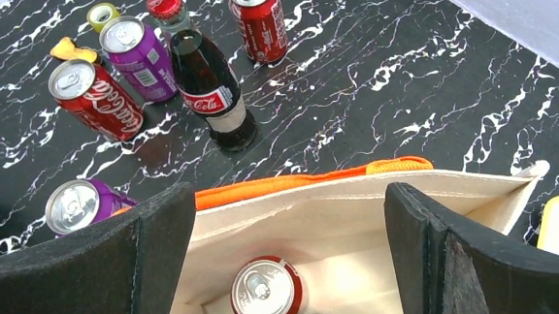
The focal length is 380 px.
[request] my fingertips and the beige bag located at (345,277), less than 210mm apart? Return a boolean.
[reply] False
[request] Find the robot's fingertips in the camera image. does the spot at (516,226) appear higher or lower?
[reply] Lower
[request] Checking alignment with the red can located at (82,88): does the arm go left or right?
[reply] Left
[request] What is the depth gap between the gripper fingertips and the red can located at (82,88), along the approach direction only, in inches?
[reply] About 9.5in
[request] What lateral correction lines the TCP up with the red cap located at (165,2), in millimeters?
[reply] Left: 101mm
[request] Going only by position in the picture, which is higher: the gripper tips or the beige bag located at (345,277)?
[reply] The gripper tips
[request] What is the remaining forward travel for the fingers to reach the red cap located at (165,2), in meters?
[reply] About 0.192m
